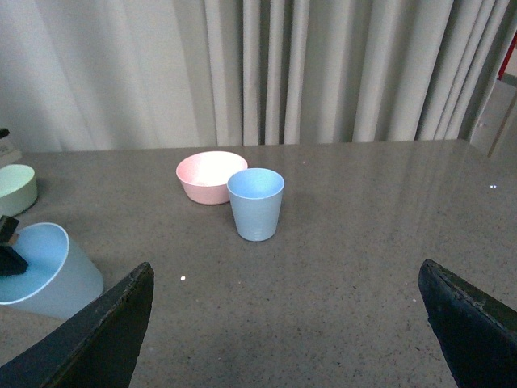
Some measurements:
**Question:** What advance is still needed to bring the fingertips level with the cup at [255, 189], in centimetres?
**Answer:** 33.6 cm.

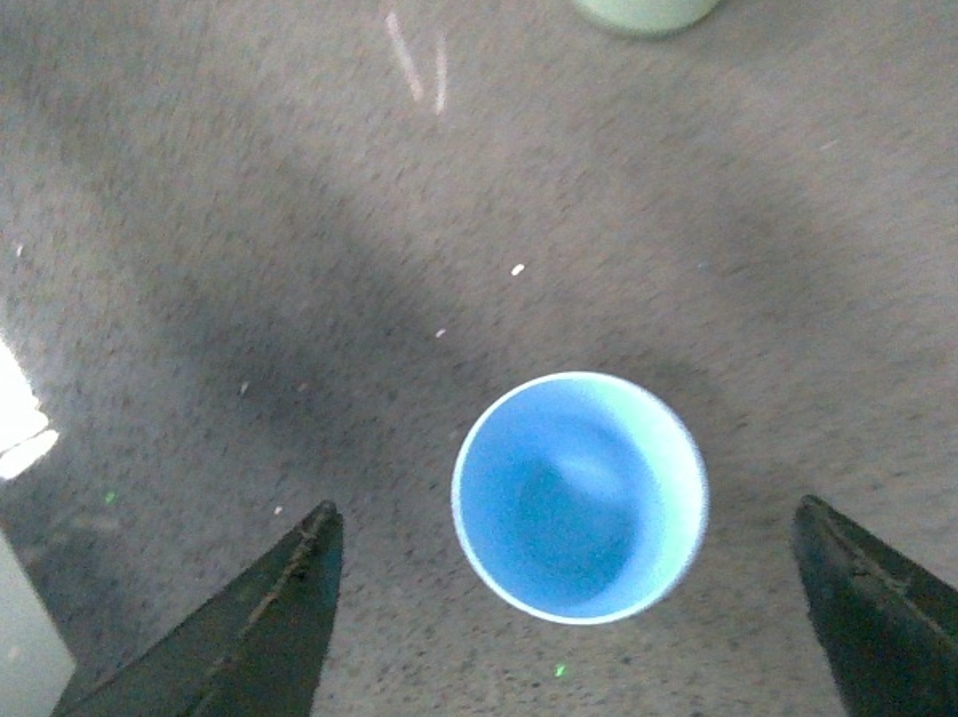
**Question:** What advance is still needed to bring the fingertips level with the cup at [582, 485], in centimetres?
**Answer:** 14.1 cm.

